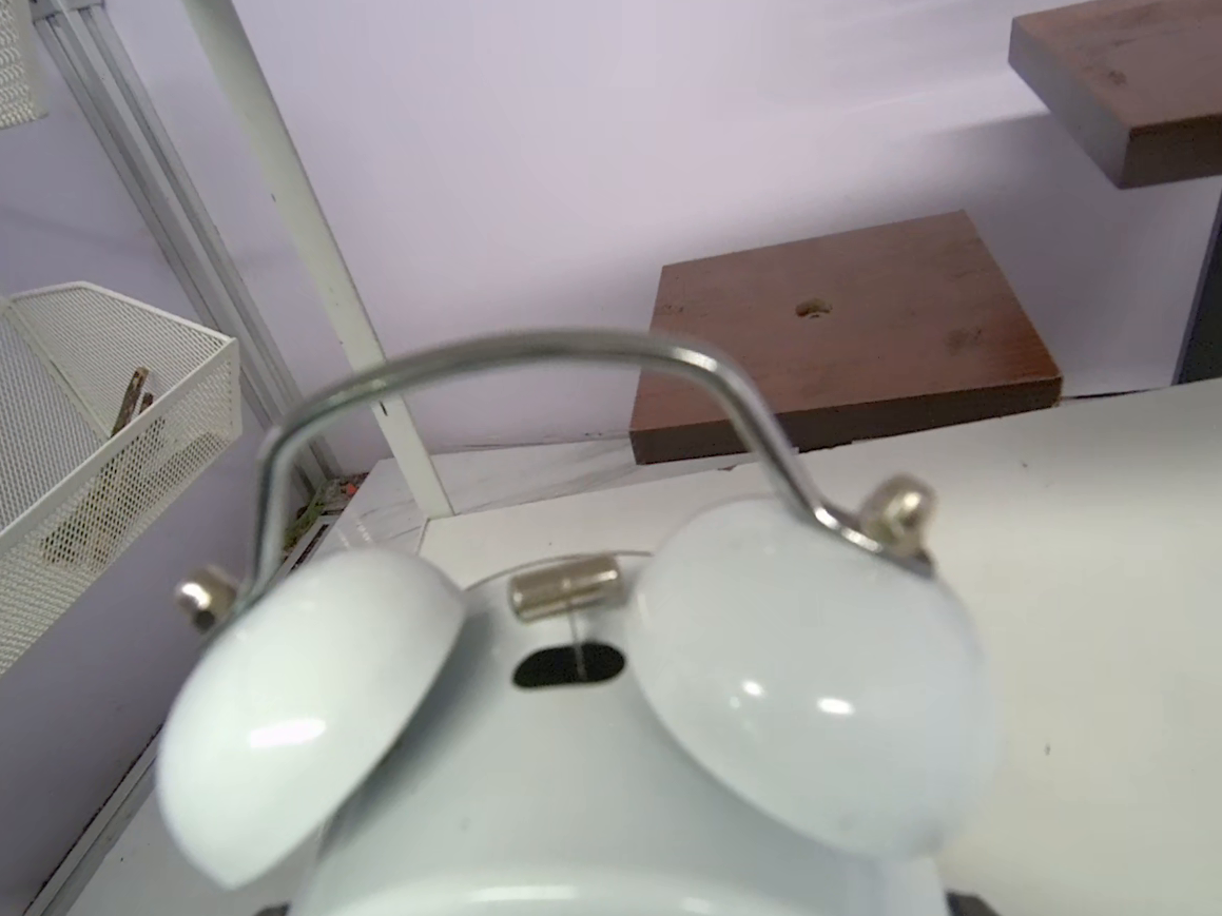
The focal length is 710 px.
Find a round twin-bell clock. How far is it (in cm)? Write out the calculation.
Location: (633, 768)
Opposite edges: (160, 758), (993, 758)
Size in pixels = 993 - 160 = 833 px
Actual size ~ 7.5 cm
Distance = focal length * actual size / size in pixels = 710 * 7.5 / 833 = 6.4 cm
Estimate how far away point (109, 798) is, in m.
0.450
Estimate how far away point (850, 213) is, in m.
0.440
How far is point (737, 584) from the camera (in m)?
0.063
